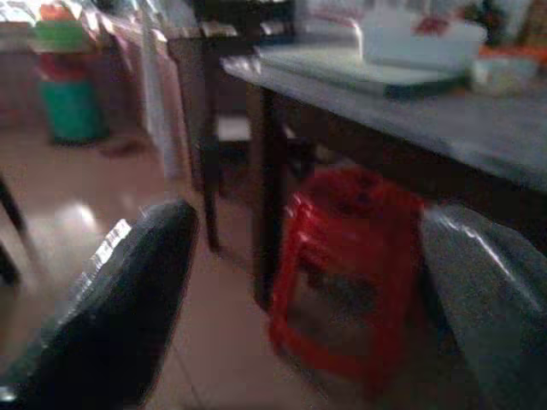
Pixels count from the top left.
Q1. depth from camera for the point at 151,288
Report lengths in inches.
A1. Around 2.8 in.

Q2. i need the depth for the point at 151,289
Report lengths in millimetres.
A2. Around 70 mm.

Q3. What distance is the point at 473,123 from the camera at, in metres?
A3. Around 0.392 m.

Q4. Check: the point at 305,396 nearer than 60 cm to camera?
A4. No.

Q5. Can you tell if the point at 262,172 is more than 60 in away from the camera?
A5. No.

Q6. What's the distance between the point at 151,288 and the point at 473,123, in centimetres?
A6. Around 42.3 cm.

